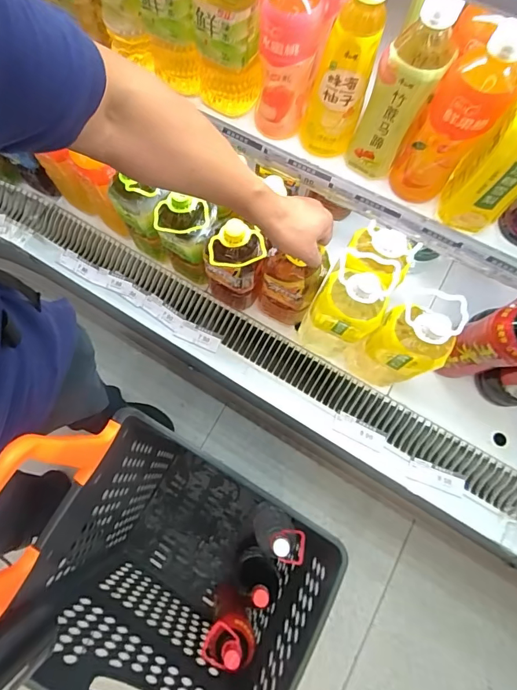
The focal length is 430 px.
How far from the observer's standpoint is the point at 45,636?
0.35m

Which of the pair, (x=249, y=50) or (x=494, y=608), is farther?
(x=494, y=608)

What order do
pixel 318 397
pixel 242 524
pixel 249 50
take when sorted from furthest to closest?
pixel 242 524 → pixel 318 397 → pixel 249 50

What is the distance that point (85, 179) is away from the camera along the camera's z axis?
2.453 feet

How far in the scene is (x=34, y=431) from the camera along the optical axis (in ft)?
1.72

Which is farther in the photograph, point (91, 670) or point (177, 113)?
point (91, 670)

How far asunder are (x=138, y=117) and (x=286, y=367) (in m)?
0.66

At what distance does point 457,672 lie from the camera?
54.31 inches

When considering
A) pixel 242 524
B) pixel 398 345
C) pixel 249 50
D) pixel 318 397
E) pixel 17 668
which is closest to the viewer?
pixel 17 668

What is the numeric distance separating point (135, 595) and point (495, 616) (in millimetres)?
1019

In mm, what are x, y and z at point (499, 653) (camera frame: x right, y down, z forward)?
(646, 831, 1388)

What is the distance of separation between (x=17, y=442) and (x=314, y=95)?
1.775 ft

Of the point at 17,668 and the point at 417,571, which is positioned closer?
the point at 17,668

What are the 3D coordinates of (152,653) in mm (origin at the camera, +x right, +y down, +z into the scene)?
(-217, 591, 904)

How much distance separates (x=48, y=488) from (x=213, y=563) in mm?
496

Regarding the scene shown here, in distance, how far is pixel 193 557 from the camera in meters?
1.25

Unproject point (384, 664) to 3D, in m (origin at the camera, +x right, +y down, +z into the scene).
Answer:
(0.334, 0.871, 1.372)

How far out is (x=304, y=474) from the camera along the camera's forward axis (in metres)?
1.41

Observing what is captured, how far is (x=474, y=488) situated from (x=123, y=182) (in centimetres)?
87.6

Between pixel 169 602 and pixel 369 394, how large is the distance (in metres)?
0.73

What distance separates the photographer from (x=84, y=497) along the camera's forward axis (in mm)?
728

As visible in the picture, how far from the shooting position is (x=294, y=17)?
0.40 metres

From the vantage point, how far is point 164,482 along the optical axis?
1.28 metres
